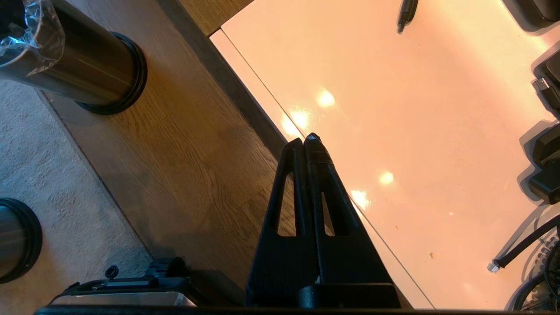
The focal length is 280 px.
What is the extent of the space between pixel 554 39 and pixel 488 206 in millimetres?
195

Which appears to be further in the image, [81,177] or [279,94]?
[81,177]

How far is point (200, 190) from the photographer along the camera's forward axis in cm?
74.2

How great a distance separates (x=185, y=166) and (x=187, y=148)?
0.165 ft

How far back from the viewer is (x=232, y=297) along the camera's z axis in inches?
28.48

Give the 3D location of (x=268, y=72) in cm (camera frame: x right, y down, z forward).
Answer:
(-1.1, -9.8, 32.2)

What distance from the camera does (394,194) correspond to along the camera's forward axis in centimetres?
30.7

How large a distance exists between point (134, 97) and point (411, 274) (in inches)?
29.89

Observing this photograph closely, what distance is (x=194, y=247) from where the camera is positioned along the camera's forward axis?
73.6 centimetres

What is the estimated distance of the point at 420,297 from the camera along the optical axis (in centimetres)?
30.0

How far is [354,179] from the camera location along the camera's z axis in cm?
31.0

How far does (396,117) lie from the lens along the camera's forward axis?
310mm

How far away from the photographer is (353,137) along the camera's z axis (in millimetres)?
312

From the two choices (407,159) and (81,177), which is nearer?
(407,159)

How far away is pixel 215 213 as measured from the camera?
736 mm

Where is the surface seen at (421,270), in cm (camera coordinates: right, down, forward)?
(15.6, 12.2, 30.1)

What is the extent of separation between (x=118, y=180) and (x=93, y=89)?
244 mm

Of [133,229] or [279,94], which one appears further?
[133,229]

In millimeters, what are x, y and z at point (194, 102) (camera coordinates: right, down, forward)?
(-227, -151, 752)

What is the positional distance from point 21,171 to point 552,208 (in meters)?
1.113

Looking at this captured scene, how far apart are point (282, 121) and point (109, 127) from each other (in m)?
0.648
